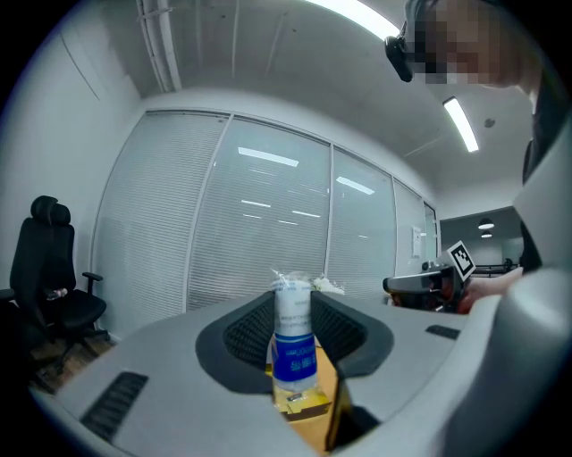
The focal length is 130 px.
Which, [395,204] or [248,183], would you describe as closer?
[248,183]

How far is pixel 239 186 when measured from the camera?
3.382 feet

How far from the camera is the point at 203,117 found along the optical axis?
3.266 ft

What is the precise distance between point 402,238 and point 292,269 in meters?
1.667

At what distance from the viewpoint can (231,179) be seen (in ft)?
3.337

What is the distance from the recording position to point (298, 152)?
1234 millimetres

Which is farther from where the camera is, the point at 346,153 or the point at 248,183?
the point at 346,153

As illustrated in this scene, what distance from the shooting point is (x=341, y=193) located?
1.310 meters

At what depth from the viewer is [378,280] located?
1335mm

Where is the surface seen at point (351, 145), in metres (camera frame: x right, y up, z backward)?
(0.811, 1.048, -1.472)

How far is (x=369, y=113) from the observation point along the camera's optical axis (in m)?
1.753

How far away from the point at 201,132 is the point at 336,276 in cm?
185.3

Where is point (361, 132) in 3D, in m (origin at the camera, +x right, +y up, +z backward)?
(1.081, 1.408, -1.596)

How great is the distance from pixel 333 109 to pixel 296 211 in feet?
5.579

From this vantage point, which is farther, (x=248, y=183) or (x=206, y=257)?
(x=248, y=183)

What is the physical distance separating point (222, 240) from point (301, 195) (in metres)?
0.758

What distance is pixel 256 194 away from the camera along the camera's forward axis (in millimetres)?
1065

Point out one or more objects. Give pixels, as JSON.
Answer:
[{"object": "blue label", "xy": [292, 344]}]
